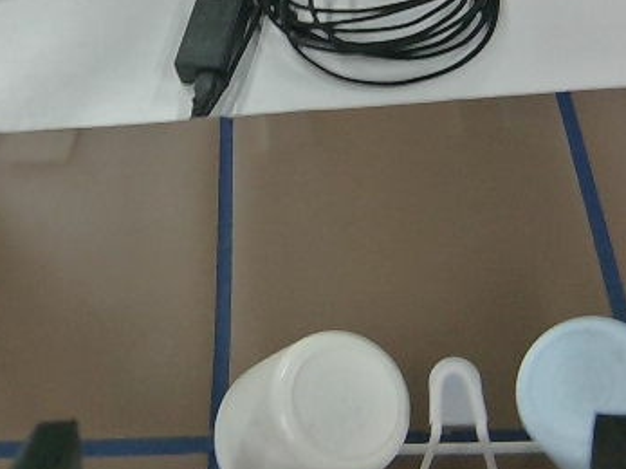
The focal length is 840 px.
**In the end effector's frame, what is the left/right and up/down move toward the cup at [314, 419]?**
5 mm right; 71 mm down

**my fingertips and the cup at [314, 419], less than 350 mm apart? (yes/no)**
yes

